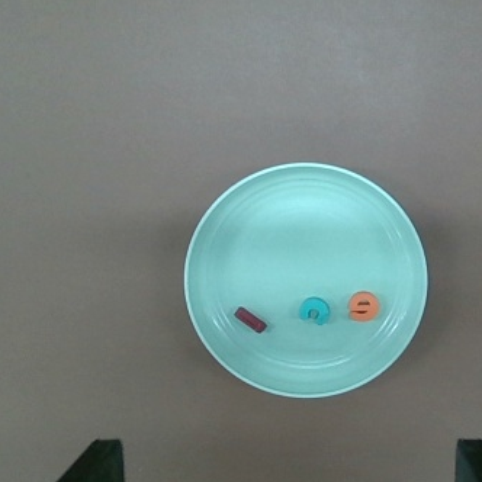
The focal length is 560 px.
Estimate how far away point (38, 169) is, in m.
0.463
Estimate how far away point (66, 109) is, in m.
0.454
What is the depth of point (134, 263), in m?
0.479
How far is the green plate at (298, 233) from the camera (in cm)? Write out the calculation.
Physical size ≈ 19.6 cm
Opposite edges: (185, 280), (427, 280)
Size in pixels = 427 - 185 = 242 px
Distance = focal length * physical size / size in pixels = 560 * 19.6 / 242 = 45.4 cm
